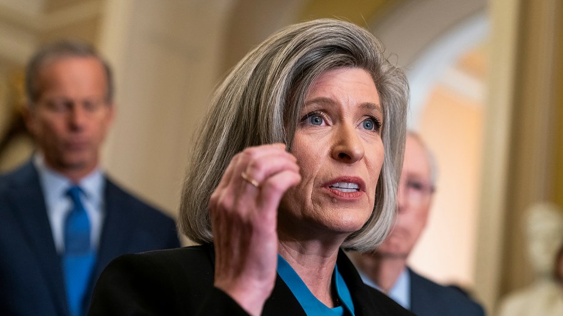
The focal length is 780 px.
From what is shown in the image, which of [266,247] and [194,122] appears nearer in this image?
[266,247]

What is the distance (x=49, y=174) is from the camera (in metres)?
3.11

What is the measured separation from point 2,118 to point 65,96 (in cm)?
378

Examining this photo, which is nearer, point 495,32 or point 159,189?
point 495,32

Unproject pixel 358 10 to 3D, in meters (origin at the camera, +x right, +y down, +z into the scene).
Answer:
(0.68, -1.31, 6.91)

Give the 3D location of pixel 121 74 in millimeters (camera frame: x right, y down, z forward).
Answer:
(-1339, -694, 6508)

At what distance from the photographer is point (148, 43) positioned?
689cm

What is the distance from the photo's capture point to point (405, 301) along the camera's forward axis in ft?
9.36

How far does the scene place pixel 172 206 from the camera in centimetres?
692

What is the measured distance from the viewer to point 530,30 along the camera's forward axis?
486 centimetres

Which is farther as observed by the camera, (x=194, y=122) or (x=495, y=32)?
(x=194, y=122)

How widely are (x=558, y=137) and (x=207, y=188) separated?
11.3 ft

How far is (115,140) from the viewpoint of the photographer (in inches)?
255

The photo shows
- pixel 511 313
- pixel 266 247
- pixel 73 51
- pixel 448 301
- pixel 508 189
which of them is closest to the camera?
pixel 266 247

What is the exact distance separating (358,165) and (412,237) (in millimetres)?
1318

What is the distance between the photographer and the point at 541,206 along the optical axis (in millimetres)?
4359

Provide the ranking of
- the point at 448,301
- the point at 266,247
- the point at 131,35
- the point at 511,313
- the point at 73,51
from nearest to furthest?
the point at 266,247 → the point at 448,301 → the point at 73,51 → the point at 511,313 → the point at 131,35

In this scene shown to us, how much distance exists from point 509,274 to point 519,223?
1.01 ft

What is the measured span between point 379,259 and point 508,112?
7.38 feet

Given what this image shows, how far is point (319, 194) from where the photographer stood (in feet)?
5.53

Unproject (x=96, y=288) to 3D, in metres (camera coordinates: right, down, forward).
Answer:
(-0.37, 0.26, 1.54)

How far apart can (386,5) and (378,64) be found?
5.00 m

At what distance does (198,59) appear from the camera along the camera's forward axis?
713 cm
